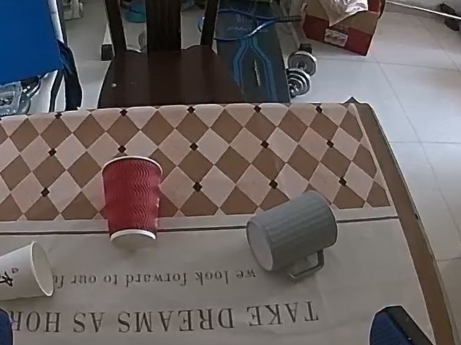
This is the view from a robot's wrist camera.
### Suppose the fingers open to 1.3 in. Is the red ribbed cup too wide to slip between them?
a) No b) Yes
b

### Please state how far the red ribbed cup at (132, 201) has to travel left/right, up/down and forward/back, in directions relative to the camera, to get to the grey mug at (291, 233).
a) right 8 in, down 2 in, back 1 in b) left 8 in, up 2 in, back 1 in c) right 8 in, up 2 in, back 1 in d) left 8 in, down 2 in, back 1 in
a

